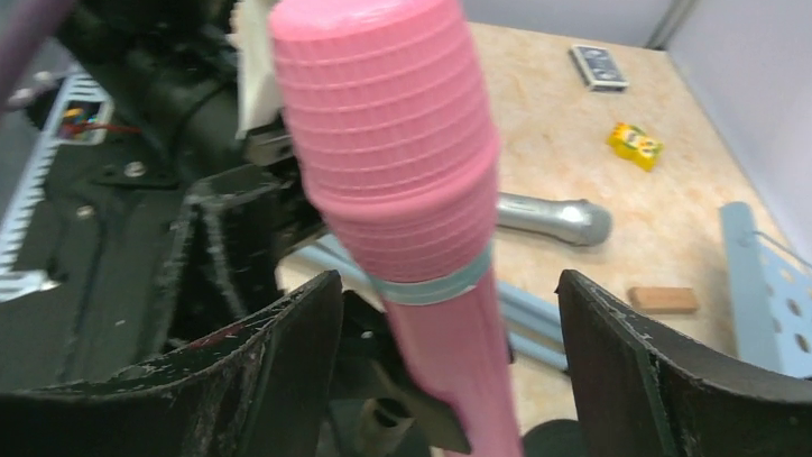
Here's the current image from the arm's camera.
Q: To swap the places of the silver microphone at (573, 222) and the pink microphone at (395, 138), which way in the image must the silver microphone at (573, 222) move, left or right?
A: left
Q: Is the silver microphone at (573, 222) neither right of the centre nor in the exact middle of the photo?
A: no
